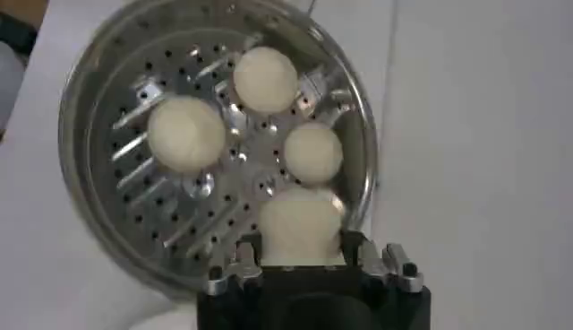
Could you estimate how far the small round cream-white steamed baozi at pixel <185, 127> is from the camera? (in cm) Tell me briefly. Estimated at 26.6cm.
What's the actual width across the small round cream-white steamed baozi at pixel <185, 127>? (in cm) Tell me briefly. About 7.1cm.
